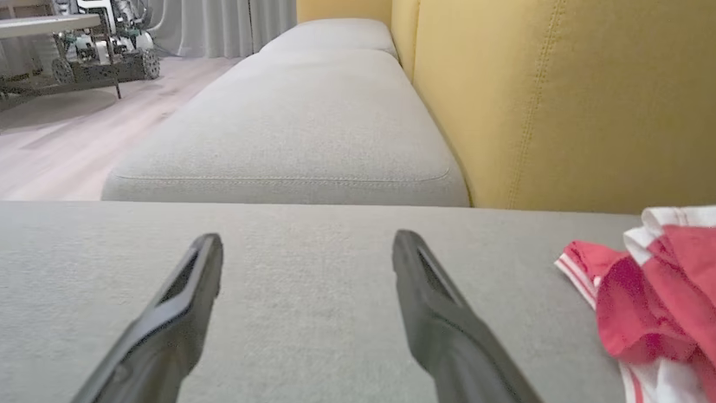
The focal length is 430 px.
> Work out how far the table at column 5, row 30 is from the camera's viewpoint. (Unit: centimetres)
170.7 cm
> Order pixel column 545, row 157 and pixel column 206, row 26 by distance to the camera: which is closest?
pixel column 545, row 157
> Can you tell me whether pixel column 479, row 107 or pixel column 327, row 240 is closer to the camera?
pixel column 327, row 240
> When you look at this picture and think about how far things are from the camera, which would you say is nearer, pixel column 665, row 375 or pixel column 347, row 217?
pixel column 665, row 375
